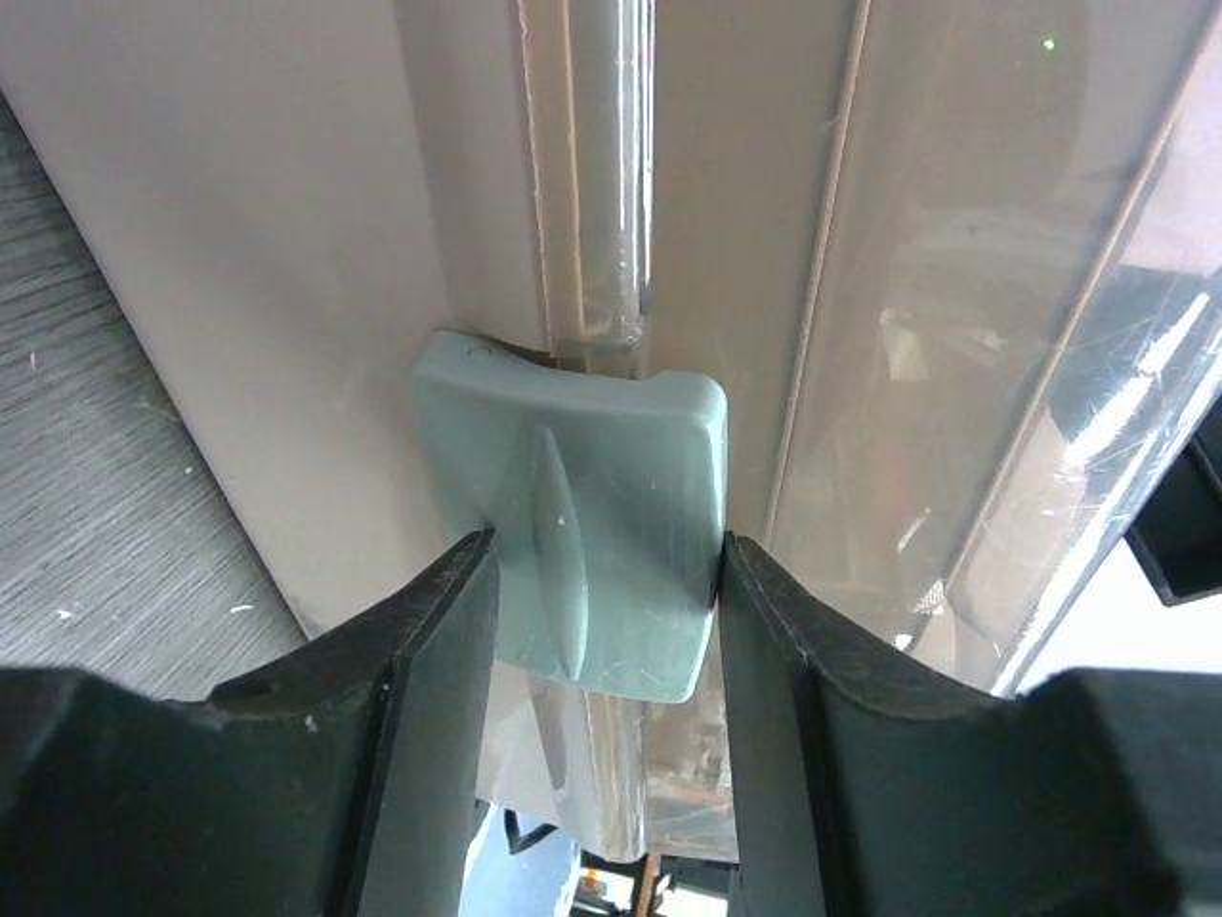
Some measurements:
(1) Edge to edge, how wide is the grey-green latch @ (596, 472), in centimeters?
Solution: 5.2 centimeters
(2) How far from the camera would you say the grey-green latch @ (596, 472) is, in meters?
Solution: 0.123 meters
